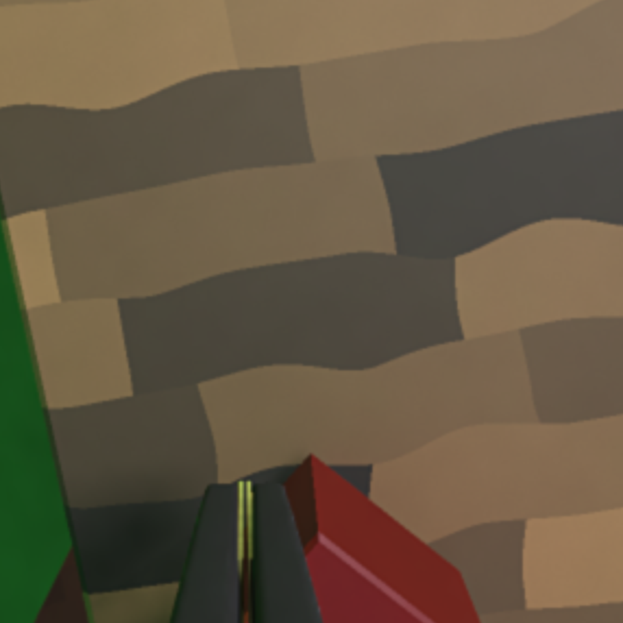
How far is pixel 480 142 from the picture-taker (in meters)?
0.209

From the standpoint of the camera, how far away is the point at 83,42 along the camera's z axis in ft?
0.662

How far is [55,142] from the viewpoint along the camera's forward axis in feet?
0.674

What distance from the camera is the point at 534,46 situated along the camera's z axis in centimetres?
20.5

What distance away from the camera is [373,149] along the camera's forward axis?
0.208 metres

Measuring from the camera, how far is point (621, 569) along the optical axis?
229 millimetres

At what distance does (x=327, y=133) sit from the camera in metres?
0.207
